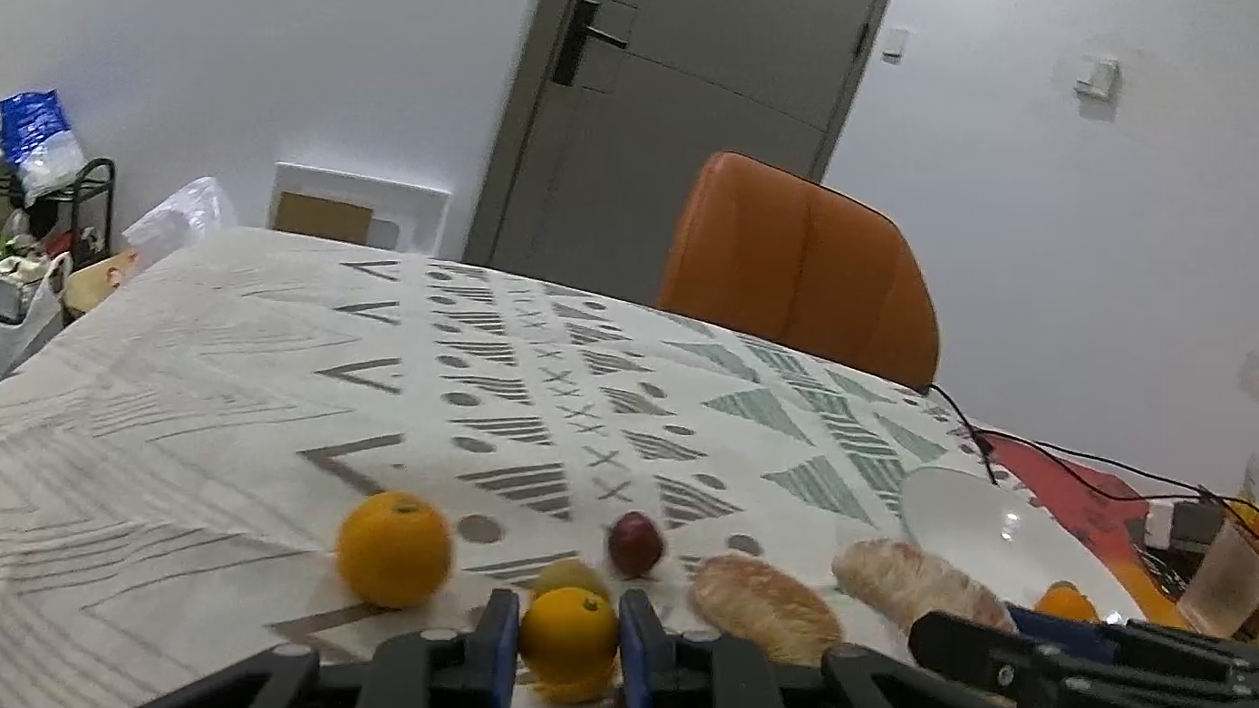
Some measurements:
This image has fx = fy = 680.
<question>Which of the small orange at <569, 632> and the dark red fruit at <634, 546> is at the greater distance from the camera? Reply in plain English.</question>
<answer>Of the small orange at <569, 632> and the dark red fruit at <634, 546>, the more distant from the viewpoint is the dark red fruit.</answer>
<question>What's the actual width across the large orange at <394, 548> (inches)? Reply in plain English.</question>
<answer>Measured across, the large orange at <394, 548> comes to 1.5 in.</answer>
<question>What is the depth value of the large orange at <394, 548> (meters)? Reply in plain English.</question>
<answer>In this image, the depth of the large orange at <394, 548> is roughly 0.198 m.</answer>
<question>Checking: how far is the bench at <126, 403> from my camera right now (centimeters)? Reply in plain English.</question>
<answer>Relative to the camera, the bench at <126, 403> sits at a depth of 24.2 cm.</answer>
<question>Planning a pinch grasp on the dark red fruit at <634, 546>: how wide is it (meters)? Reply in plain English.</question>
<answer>From the image, the width of the dark red fruit at <634, 546> is estimated at 0.022 m.</answer>
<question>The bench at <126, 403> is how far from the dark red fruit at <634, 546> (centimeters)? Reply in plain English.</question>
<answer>The bench at <126, 403> lies at a distance from the dark red fruit at <634, 546> of about 22.1 cm.</answer>
